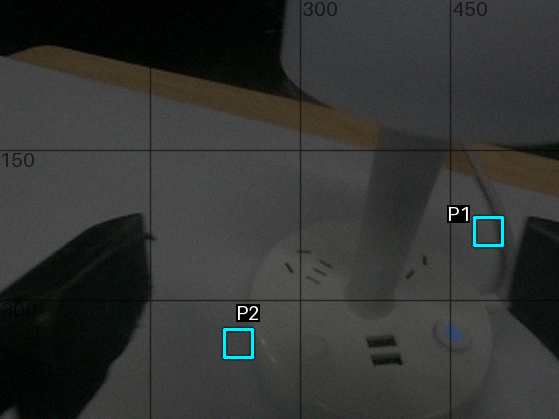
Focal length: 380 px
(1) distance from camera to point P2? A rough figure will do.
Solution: Somewhere near 20 cm.
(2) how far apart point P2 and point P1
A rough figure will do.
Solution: They're about 19 cm apart.
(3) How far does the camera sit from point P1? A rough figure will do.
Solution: 27 cm, roughly.
